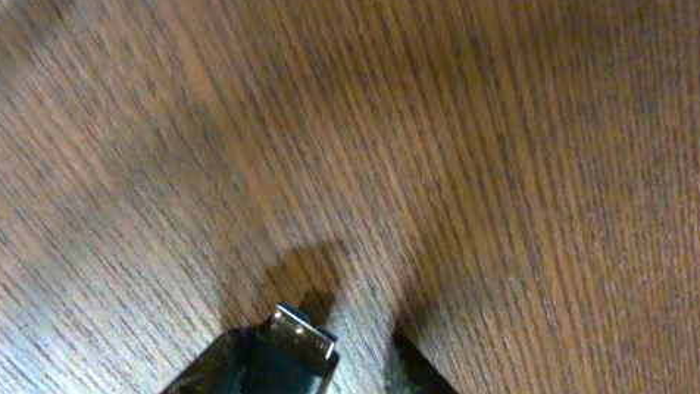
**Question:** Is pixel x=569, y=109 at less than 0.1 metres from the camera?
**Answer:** yes

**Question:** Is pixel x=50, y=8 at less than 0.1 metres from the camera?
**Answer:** yes

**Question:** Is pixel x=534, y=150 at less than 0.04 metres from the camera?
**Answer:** no

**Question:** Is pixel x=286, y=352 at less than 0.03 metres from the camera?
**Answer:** no

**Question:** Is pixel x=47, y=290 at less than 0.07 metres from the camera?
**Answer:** no

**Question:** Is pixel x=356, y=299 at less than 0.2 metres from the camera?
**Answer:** yes

